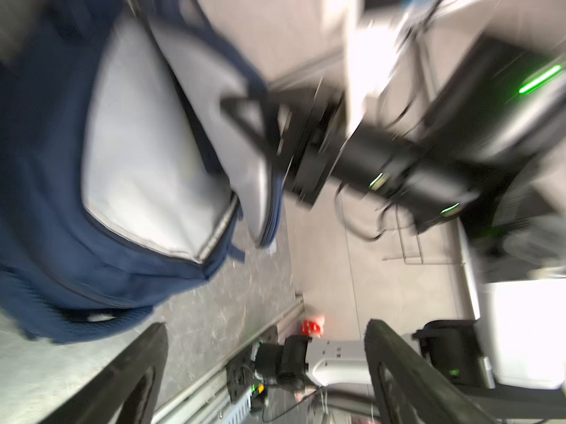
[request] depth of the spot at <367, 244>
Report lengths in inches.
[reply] ~29.5 in
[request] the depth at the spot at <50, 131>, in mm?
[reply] ~177 mm
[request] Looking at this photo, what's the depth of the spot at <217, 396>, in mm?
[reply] ~433 mm
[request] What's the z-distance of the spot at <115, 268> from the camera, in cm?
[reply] ~23.7 cm
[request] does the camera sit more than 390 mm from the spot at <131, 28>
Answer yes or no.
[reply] no
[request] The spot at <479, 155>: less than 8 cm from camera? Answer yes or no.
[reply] no
